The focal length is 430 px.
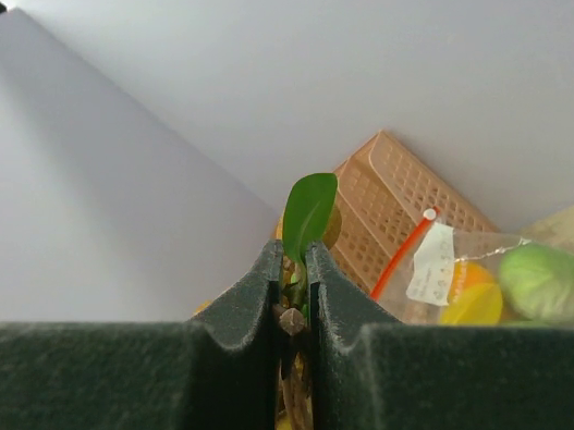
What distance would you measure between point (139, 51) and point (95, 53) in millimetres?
110

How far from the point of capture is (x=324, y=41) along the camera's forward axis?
0.610 m

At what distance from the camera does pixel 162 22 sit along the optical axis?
0.699 meters

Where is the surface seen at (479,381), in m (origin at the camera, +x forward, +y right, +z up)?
(0.032, 0.014, -0.013)

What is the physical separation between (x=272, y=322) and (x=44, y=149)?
763mm

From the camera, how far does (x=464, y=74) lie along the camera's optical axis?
55.7cm

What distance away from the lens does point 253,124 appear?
0.773 metres

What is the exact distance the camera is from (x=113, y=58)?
79.9 centimetres

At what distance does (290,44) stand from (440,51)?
8.60 inches

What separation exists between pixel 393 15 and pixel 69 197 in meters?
0.569

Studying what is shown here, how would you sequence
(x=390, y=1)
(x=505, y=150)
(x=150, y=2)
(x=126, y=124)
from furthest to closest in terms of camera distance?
(x=126, y=124) > (x=150, y=2) > (x=505, y=150) > (x=390, y=1)

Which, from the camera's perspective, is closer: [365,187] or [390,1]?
[390,1]

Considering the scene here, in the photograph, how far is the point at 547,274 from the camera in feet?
1.491

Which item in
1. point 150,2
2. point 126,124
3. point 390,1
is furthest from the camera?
point 126,124

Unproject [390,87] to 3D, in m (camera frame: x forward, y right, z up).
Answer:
(0.615, 0.151, 0.186)

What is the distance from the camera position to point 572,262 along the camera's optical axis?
46.4 centimetres

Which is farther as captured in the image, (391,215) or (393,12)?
(391,215)

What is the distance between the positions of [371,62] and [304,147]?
0.680 feet

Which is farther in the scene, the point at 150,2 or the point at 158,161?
the point at 158,161

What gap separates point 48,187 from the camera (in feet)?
2.279

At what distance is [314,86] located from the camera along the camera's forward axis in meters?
0.668

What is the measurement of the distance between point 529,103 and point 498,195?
16.1 centimetres

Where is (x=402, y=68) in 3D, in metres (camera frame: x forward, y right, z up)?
(0.588, 0.162, 0.206)
